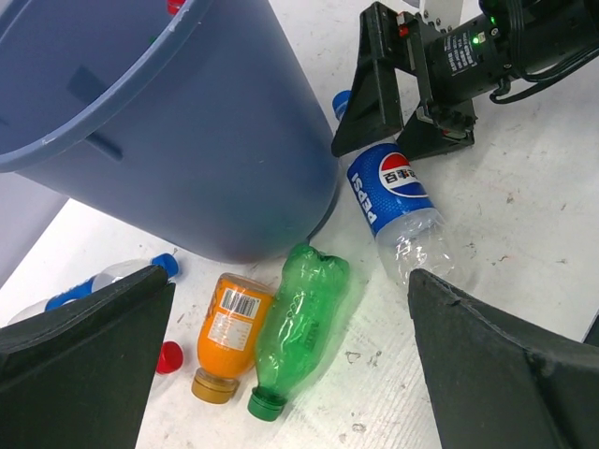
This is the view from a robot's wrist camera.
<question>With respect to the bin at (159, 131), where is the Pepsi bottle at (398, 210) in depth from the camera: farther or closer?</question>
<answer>farther</answer>
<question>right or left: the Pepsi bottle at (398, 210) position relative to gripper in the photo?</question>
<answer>right</answer>
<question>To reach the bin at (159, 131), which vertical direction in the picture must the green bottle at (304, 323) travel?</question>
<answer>up</answer>
